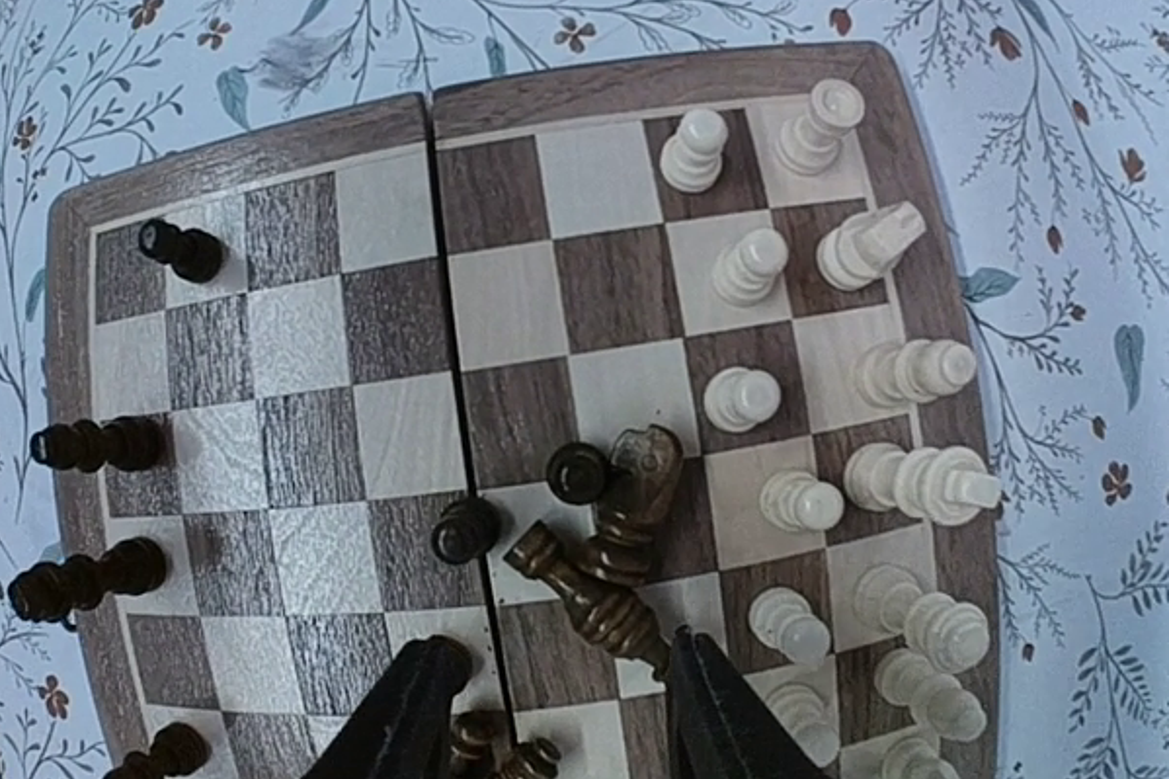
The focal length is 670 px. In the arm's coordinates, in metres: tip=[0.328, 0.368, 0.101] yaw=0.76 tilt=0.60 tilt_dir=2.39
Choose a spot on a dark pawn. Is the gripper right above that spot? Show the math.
Dark pawn: at (190, 250)
Where the gripper would land: (567, 586)
Error right in the picture ≈ -0.101 m
Error up in the picture ≈ 0.087 m
Picture right, in the arm's axes = (cos(yaw), sin(yaw)) = (cos(0.76), sin(0.76)) = (0.725, 0.689)
Picture up, in the arm's axes = (-sin(yaw), cos(yaw)) = (-0.689, 0.725)
Move = error right × picture right + error up × picture up = -0.101 × (0.725, 0.689) + 0.087 × (-0.689, 0.725) = (-0.133, -0.007) m
Target = tip + move = (0.328, 0.368) + (-0.133, -0.007) = (0.195, 0.361) m
Length of the move = √((-0.133)² + (-0.007)²) = 0.133 m
Lined up (within 0.02 m)? 0.133 ≥ 0.02, so no
